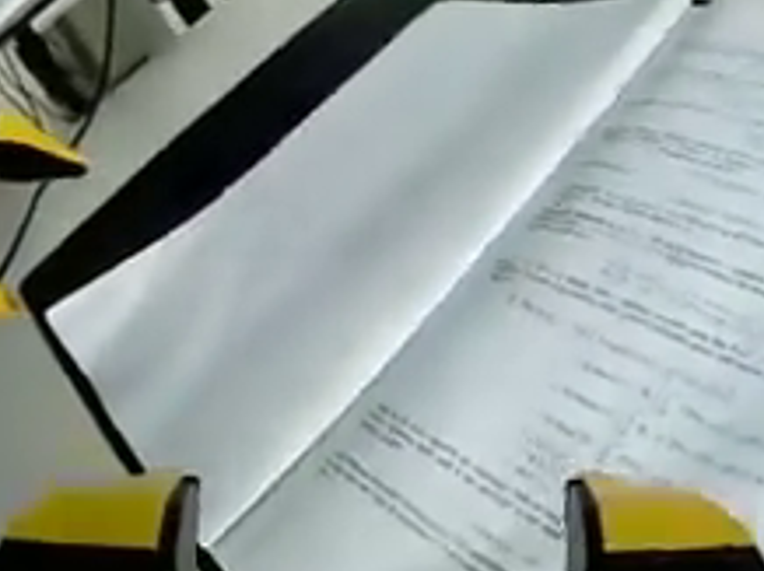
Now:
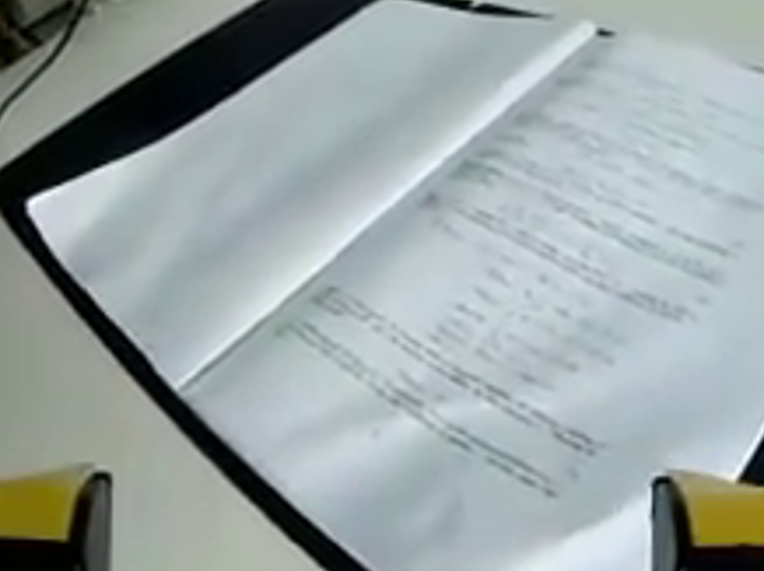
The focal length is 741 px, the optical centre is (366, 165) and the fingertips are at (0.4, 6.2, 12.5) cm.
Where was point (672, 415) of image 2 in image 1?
out of view
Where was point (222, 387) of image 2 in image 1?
[260, 545]
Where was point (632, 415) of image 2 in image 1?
out of view
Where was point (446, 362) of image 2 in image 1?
[539, 506]
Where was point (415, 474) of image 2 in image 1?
out of view
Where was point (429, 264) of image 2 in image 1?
[508, 362]
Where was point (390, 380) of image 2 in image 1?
[464, 539]
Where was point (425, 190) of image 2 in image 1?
[497, 255]
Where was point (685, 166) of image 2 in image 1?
out of view
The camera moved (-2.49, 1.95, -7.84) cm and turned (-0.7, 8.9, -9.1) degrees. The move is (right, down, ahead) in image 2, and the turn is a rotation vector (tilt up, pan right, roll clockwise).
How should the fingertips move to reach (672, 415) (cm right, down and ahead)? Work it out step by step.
In image 1: out of view, so can't triangulate
Depth by eye ≈ 21.2 cm
Right of the camera ≈ 9.7 cm
Down from the camera ≈ 8.0 cm
From the fingertips = (right, down, depth) - fingertips = (9.7, 8.0, 21.2) - (0.4, 6.2, 12.5) = (9.3, 1.8, 8.7) cm
Is that point where the fingertips would close? no
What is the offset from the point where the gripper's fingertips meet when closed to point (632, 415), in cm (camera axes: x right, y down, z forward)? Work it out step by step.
In image 1: out of view, so can't triangulate
Depth by eye ≈ 21.7 cm
Right of the camera ≈ 8.5 cm
Down from the camera ≈ 8.0 cm
From the fingertips = (right, down, depth) - fingertips = (8.5, 8.0, 21.7) - (0.4, 6.2, 12.5) = (8.1, 1.8, 9.2) cm
Is that point where the fingertips would close? no
